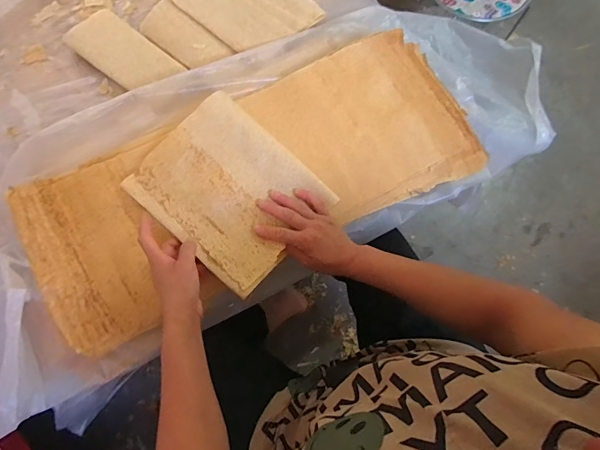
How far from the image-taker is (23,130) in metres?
0.730

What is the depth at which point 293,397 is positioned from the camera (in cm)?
58.7

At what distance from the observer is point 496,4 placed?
94.9 cm

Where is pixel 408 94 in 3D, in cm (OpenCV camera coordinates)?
(19.7, -23.6, 69.8)

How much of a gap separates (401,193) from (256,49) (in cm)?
38.2

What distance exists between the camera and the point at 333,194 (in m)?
0.622

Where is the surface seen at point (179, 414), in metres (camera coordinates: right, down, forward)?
(-0.133, 0.209, 0.425)

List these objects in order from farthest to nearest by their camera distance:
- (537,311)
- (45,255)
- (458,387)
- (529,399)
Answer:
(45,255) → (537,311) → (458,387) → (529,399)

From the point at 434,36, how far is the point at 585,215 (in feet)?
2.703

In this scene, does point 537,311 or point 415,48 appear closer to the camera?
point 537,311

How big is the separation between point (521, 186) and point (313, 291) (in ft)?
2.466

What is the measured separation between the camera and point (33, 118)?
0.741 meters

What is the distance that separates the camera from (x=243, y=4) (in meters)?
0.772

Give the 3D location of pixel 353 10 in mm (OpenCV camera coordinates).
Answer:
(113, -456, 819)

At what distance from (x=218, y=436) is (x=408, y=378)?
0.754ft

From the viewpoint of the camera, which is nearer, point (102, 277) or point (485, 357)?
point (485, 357)

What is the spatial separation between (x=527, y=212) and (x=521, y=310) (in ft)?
3.136

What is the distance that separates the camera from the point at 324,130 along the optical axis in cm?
64.8

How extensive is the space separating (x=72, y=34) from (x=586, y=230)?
58.37 inches

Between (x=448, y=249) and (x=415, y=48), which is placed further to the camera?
(x=448, y=249)

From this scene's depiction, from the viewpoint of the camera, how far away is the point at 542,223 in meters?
1.219

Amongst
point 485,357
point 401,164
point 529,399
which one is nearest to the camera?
point 529,399

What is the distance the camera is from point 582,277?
1172 millimetres
